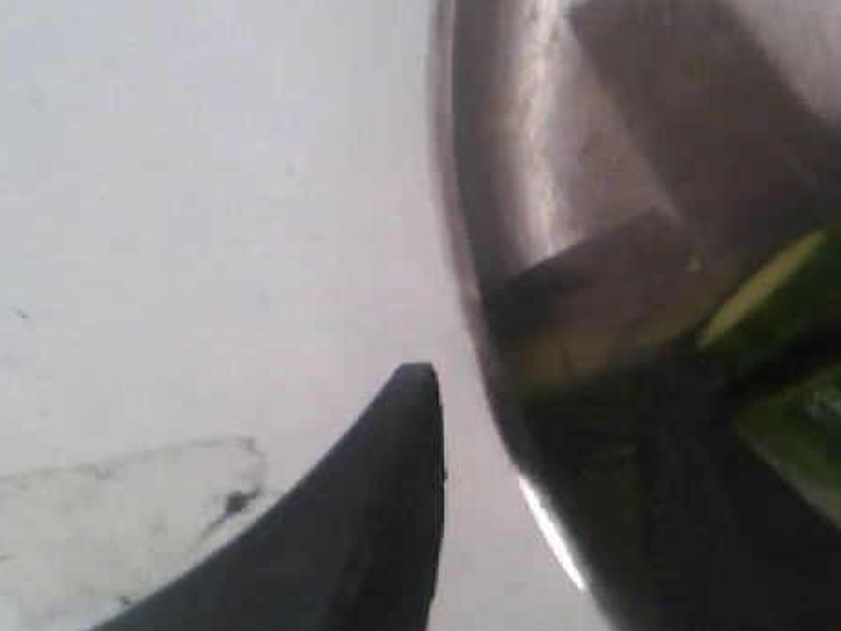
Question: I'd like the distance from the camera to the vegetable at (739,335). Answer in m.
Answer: 0.135 meters.

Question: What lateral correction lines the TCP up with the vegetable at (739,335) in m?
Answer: Right by 0.029 meters.

